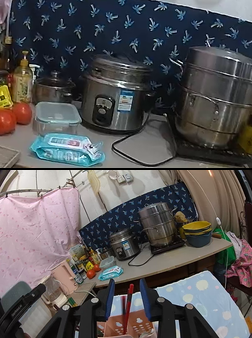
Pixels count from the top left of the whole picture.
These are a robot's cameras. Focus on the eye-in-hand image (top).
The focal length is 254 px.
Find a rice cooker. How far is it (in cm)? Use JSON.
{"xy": [116, 94], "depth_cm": 85.1}
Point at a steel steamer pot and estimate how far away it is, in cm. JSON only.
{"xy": [219, 94], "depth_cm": 75.5}
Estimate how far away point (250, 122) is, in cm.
93.5
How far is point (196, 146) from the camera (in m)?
0.82
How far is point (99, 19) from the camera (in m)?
1.06
